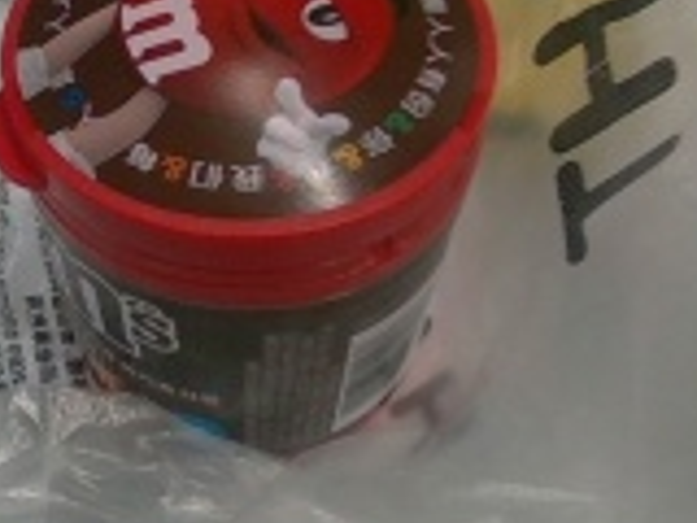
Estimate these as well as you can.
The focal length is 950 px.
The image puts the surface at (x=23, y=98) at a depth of 112 mm.
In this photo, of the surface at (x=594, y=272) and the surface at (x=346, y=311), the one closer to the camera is the surface at (x=346, y=311).
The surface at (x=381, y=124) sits 112 mm from the camera.
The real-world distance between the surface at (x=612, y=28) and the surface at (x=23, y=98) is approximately 103 mm.
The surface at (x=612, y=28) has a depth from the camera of 168 mm.
